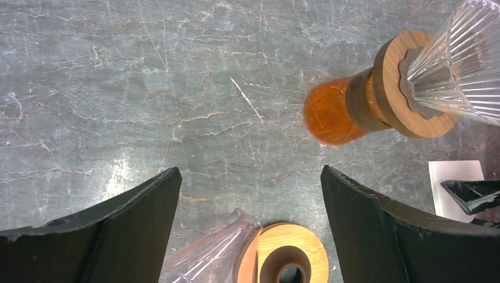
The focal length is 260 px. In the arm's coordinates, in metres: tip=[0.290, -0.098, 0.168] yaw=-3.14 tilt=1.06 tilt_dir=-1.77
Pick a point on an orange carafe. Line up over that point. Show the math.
Orange carafe: at (333, 115)
Spot straight below the gripper: (207, 176)
Gap right in the image ≈ 0.136 m
Gap up in the image ≈ 0.071 m
Image right, in the arm's axes = (cos(yaw), sin(yaw)) = (cos(-3.14), sin(-3.14)) = (-1.000, -0.002)
Image up, in the arm's axes = (-sin(yaw), cos(yaw)) = (0.002, -1.000)
Move = gap right × image right + gap up × image up = 0.136 × (-1.000, -0.002) + 0.071 × (0.002, -1.000) = (-0.136, -0.071) m
Target = tip + move = (0.290, -0.098) + (-0.136, -0.071) = (0.154, -0.169) m
Length of the move = √((-0.136)² + (-0.071)²) = 0.153 m
Lined up already (within 0.02 m)? 0.153 ≥ 0.02, so no
